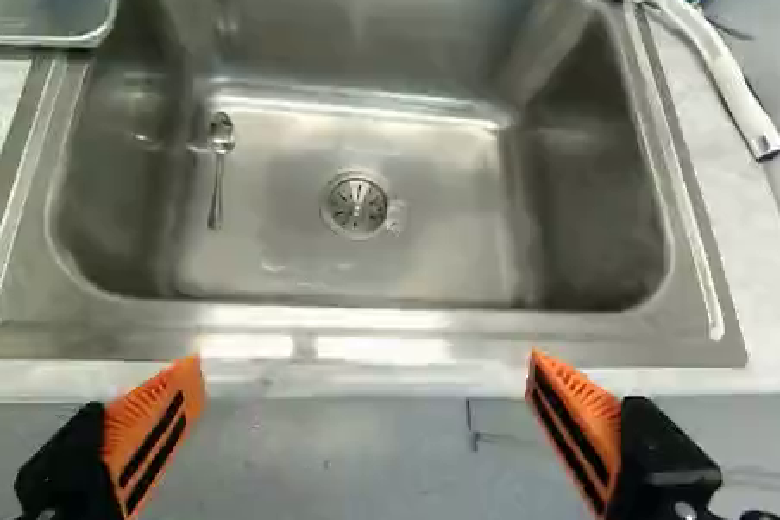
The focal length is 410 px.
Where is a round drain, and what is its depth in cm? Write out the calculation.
Position in the image: (354, 201)
Edges: (323, 195), (385, 216)
Apparent span = √((385 - 323)² + (216 - 195)²) = 65 px
Actual span ≈ 9.3 cm
Depth = focal length · actual span / apparent span = 410 · 9.3 / 65 = 58.7 cm
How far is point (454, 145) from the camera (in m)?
0.641
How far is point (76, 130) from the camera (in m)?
0.340
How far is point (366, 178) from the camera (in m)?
0.605
